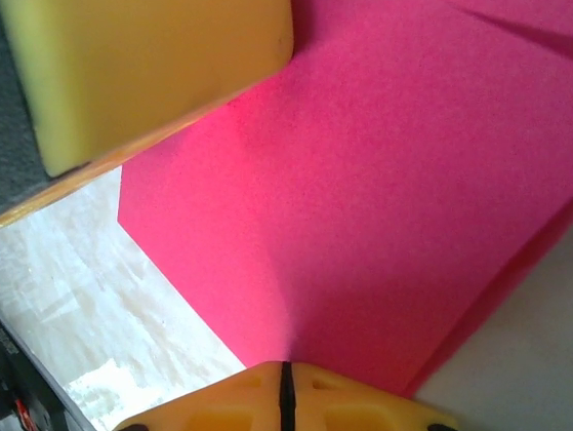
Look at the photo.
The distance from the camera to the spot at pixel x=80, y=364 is 216 mm.
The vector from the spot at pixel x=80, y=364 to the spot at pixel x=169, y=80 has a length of 217 mm.
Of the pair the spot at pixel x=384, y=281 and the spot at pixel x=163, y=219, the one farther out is the spot at pixel x=163, y=219.
